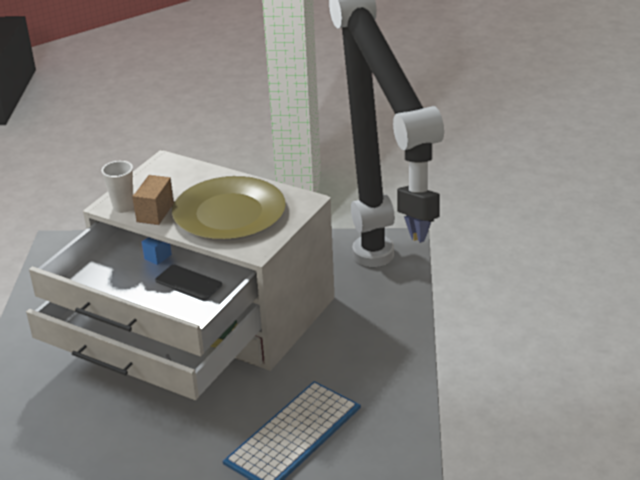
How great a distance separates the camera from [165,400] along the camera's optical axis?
99.25 inches

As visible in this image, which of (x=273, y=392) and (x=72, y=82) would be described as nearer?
(x=273, y=392)

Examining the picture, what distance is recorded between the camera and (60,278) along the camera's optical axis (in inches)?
96.10

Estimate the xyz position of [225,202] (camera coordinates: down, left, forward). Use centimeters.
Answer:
(-8.6, 21.7, 262.2)

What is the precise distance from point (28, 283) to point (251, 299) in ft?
2.40

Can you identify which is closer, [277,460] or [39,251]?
[277,460]

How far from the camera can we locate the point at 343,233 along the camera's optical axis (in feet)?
9.91

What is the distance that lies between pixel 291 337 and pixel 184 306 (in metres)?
0.30

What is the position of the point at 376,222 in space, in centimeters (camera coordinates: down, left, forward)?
(-4.3, -14.0, 282.4)

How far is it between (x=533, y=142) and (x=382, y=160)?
67.2 cm

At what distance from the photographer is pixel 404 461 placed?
234.3cm

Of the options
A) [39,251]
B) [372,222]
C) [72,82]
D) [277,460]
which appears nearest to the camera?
[277,460]

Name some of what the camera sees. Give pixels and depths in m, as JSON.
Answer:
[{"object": "plate", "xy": [228, 207], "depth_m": 2.604}, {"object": "block", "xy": [156, 250], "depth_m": 2.573}]

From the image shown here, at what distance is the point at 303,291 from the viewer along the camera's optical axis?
2.63 m

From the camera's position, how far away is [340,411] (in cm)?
245.0

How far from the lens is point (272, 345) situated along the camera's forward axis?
256.1cm

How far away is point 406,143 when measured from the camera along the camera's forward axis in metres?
2.47

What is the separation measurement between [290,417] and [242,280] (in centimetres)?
32.3
